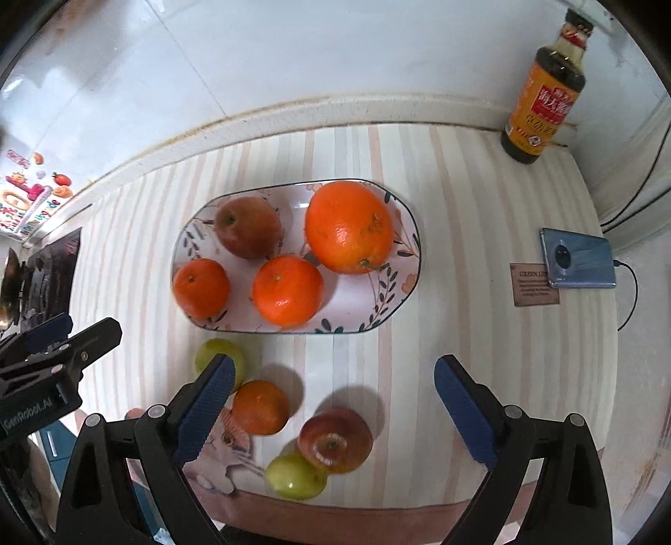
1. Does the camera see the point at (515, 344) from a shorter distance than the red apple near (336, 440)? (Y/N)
N
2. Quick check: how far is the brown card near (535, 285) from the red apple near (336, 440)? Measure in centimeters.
26.5 centimeters
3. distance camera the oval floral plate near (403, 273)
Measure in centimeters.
23.8 centimeters
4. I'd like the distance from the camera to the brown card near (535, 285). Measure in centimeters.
23.2 centimeters
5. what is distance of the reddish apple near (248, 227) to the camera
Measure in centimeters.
22.5 centimeters
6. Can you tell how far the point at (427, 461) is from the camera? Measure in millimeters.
214 millimeters
